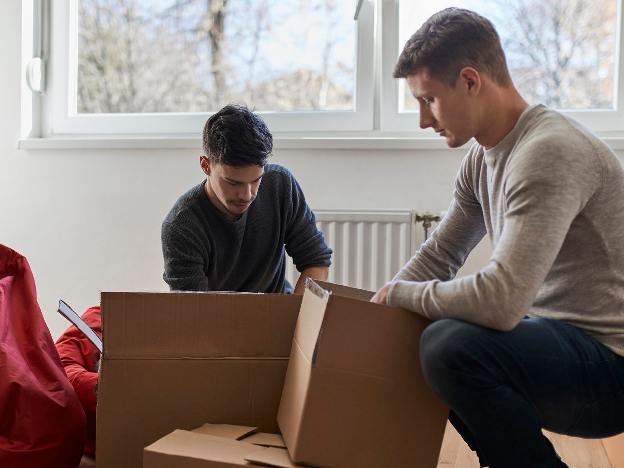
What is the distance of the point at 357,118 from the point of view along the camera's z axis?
285 centimetres

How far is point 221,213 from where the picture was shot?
6.24ft

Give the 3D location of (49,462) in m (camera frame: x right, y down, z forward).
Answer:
(-0.51, 0.45, 1.56)

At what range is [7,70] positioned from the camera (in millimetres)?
2966

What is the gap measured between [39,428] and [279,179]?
817 millimetres

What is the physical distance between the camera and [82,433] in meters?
1.65

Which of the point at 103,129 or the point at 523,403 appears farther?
the point at 103,129

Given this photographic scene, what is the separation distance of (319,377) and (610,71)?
6.24ft

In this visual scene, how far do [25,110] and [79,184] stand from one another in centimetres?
35

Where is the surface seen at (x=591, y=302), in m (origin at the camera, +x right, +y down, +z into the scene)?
(0.44, 0.11, 1.34)

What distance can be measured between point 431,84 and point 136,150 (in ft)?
5.55

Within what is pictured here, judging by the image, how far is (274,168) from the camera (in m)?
2.04

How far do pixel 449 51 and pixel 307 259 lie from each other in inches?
32.5

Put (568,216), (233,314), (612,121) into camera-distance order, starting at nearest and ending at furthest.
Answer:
1. (568,216)
2. (233,314)
3. (612,121)

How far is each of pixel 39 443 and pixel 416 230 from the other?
4.91ft

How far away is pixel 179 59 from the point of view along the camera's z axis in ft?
9.78

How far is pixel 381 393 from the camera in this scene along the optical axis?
130 centimetres

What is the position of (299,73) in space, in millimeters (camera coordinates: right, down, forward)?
(-45, -553, 2906)

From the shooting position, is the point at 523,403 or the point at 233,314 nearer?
the point at 523,403

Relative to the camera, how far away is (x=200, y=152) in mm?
2804

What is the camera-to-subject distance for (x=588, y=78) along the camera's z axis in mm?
2776

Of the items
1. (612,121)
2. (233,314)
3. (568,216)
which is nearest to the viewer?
(568,216)

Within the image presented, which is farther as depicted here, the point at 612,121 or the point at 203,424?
the point at 612,121
